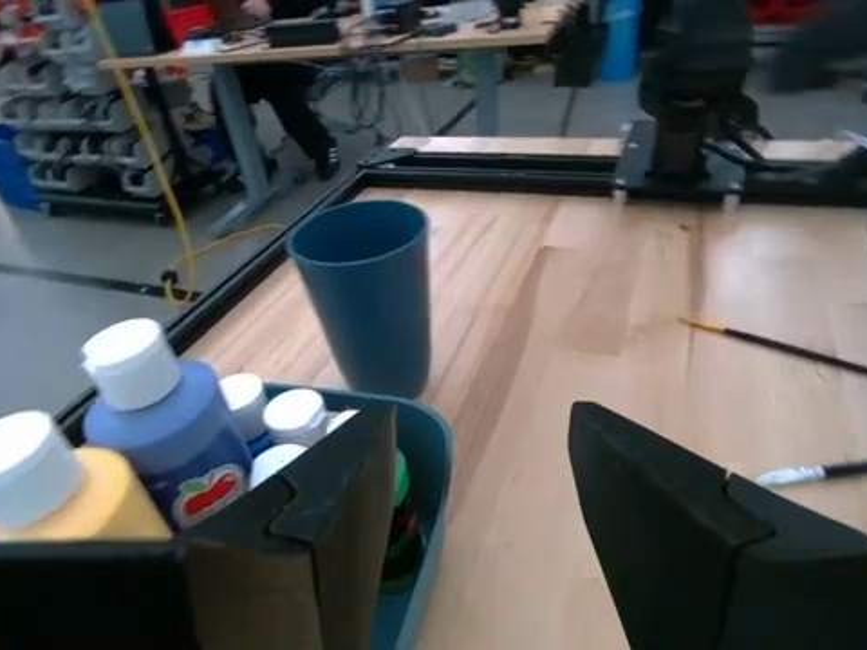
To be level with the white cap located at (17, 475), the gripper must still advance four centimetres.
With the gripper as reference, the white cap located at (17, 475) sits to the left.
